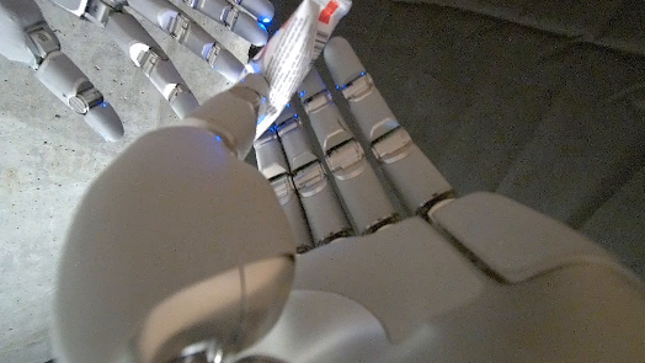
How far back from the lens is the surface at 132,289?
The surface at 132,289 sits about 1.6 inches away.
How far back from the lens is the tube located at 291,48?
The tube located at 291,48 sits about 4.8 inches away.
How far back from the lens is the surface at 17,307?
The surface at 17,307 sits about 30.1 inches away.
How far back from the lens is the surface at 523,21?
The surface at 523,21 sits about 15.2 inches away.
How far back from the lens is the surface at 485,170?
The surface at 485,170 sits about 16.9 inches away.
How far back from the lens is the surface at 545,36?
The surface at 545,36 sits about 14.7 inches away.
